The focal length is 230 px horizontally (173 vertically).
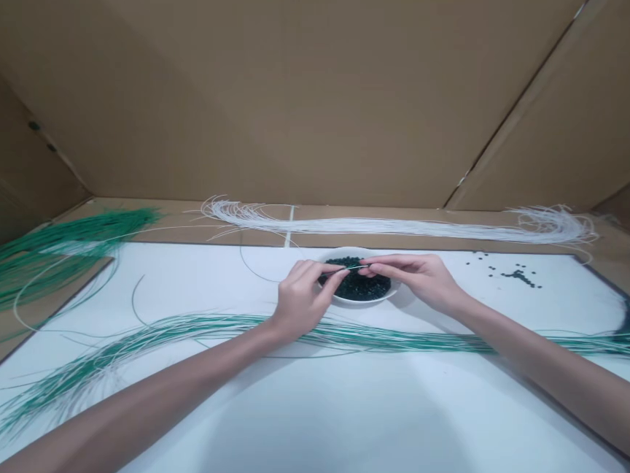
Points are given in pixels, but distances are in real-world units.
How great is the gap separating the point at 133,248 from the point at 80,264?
0.235 feet

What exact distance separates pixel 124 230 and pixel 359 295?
432mm

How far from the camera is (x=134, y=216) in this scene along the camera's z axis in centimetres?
44.3

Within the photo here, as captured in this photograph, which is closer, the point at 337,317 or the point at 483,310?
the point at 483,310

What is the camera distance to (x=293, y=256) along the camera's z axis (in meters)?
0.38

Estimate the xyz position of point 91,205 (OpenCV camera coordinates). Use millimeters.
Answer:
(-472, -87, 485)

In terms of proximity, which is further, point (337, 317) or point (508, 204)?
point (508, 204)

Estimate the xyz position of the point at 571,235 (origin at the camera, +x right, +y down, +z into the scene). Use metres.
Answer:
(0.499, -0.002, 0.454)

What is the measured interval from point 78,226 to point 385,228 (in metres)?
0.56

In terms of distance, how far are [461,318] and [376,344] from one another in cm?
10.0

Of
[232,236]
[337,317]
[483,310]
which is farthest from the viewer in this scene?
[232,236]

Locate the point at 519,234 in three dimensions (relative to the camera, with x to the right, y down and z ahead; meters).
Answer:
(0.392, -0.004, 0.445)

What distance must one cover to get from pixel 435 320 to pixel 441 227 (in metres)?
0.25

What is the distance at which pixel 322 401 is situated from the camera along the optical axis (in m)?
0.21

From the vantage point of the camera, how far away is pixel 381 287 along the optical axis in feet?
0.99

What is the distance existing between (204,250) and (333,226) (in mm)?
240

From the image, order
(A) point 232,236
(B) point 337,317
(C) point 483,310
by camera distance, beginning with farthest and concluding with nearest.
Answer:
1. (A) point 232,236
2. (B) point 337,317
3. (C) point 483,310

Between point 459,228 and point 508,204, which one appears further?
point 508,204

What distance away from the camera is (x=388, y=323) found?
0.29 m

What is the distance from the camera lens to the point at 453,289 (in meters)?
0.24

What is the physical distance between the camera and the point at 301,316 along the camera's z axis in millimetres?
233

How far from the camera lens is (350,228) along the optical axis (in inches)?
17.58

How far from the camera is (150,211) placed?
0.46 meters
